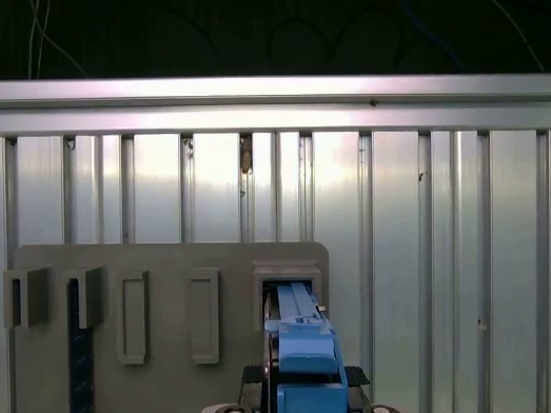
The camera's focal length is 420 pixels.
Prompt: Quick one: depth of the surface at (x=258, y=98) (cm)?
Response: roughly 28.2 centimeters

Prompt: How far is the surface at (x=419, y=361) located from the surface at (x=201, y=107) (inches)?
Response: roughly 8.9 inches

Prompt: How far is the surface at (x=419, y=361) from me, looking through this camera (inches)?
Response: roughly 11.0 inches

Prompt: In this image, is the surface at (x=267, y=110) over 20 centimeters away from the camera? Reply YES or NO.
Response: YES

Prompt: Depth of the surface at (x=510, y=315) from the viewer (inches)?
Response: roughly 11.0 inches

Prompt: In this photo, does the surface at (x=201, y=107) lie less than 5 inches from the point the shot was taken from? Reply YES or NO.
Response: NO

